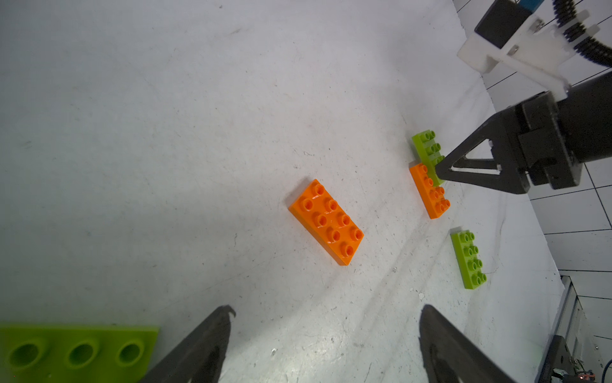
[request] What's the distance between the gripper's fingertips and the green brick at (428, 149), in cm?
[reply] Around 23.5 cm, I'd say.
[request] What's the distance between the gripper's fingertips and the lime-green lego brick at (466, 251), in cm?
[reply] Around 25.1 cm, I'd say.
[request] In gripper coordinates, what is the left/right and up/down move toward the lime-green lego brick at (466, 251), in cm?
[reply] You'd move 18.6 cm to the right and 9.2 cm down.
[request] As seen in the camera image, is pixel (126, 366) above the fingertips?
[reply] No.
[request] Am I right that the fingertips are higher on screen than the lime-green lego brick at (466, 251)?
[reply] No.
